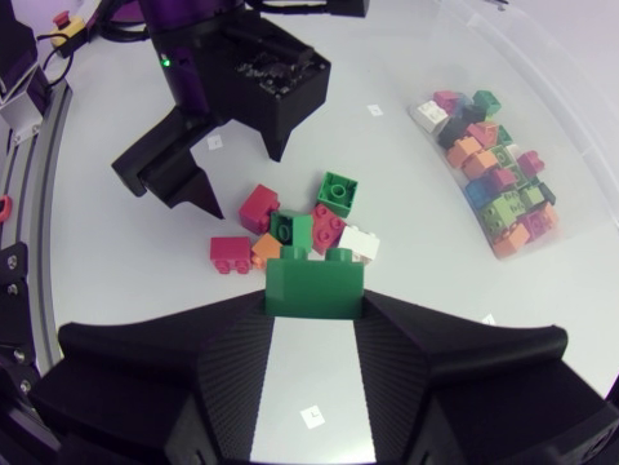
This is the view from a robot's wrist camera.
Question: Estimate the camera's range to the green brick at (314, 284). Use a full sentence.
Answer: In camera coordinates, the green brick at (314, 284) has a depth of 9.3 centimeters.

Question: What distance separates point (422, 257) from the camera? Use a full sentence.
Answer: The depth of point (422, 257) is 27.2 centimeters.

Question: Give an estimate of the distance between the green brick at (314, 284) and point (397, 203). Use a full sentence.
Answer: The actual distance between the green brick at (314, 284) and point (397, 203) is close to 22.2 centimeters.

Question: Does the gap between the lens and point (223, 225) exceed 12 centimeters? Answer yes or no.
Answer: Yes.

